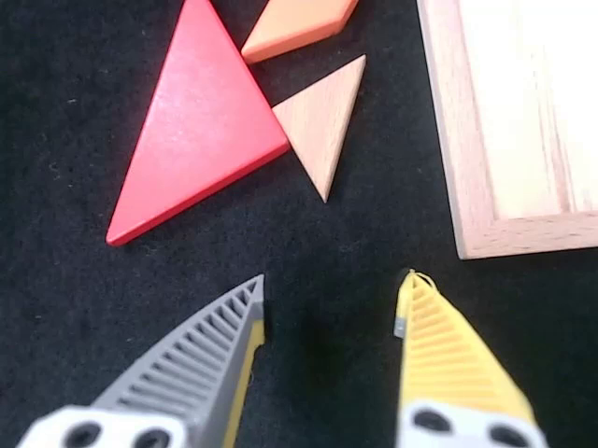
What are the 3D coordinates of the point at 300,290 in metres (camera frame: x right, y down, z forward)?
(0.004, 0.023, 0.135)

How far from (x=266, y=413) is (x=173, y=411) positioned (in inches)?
2.47

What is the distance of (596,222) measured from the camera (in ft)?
0.39

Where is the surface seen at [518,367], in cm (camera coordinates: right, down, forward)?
(6.8, 4.4, 12.6)

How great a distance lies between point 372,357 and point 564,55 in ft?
0.36

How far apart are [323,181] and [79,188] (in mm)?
85

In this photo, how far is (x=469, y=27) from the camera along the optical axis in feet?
0.44

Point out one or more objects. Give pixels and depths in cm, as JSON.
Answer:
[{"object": "plain wooden triangle", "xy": [323, 120], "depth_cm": 13.9}, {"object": "orange parallelogram", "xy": [300, 24], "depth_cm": 13.8}, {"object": "red triangle", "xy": [192, 126], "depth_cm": 14.0}]

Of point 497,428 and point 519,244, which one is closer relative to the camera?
point 497,428

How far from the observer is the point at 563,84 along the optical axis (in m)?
0.13

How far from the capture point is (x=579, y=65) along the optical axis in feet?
0.43

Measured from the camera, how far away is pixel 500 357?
0.13 metres

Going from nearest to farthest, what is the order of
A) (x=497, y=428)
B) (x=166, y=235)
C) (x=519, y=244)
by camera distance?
(x=497, y=428) → (x=519, y=244) → (x=166, y=235)

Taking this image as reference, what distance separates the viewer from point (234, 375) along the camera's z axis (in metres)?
0.09

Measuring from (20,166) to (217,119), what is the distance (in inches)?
2.95

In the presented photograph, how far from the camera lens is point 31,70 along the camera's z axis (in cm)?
15.6

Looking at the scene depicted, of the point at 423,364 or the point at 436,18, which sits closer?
the point at 423,364

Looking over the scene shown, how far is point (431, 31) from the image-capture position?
0.13 m
